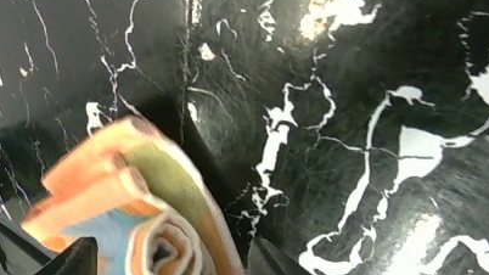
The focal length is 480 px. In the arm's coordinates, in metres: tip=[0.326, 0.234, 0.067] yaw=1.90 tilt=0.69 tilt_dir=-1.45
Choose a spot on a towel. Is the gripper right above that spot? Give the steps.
Towel: at (128, 190)
Going straight down, the gripper lands at: (270, 151)
Error right in the picture ≈ -0.056 m
Error up in the picture ≈ -0.036 m
Picture right, in the arm's axes = (cos(yaw), sin(yaw)) = (cos(1.90), sin(1.90)) = (-0.323, 0.946)
Picture up, in the arm's axes = (-sin(yaw), cos(yaw)) = (-0.946, -0.323)
Move = error right × picture right + error up × picture up = -0.056 × (-0.323, 0.946) + (-0.036) × (-0.946, -0.323) = (0.052, -0.041) m
Goal = tip + move = (0.326, 0.234) + (0.052, -0.041) = (0.378, 0.193) m
Distance to move = √(0.052² + (-0.041)²) = 0.066 m
Lined up (within 0.02 m)? 0.066 ≥ 0.02, so no
